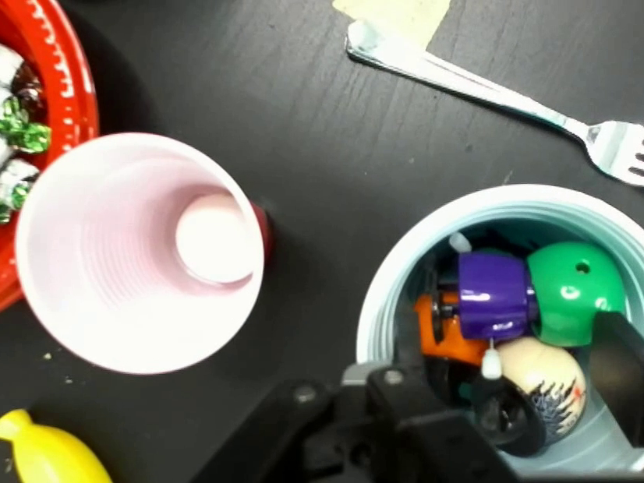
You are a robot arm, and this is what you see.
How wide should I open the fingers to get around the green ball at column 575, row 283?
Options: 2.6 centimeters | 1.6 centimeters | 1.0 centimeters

2.6 centimeters

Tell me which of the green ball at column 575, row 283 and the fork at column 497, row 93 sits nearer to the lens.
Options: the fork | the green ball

the green ball

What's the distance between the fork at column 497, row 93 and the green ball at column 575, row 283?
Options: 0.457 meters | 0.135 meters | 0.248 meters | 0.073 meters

0.135 meters

